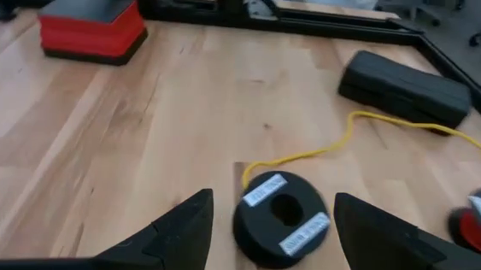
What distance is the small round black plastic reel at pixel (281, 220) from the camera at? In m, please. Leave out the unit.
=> 0.208
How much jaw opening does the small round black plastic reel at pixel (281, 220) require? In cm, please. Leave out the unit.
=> 7.3
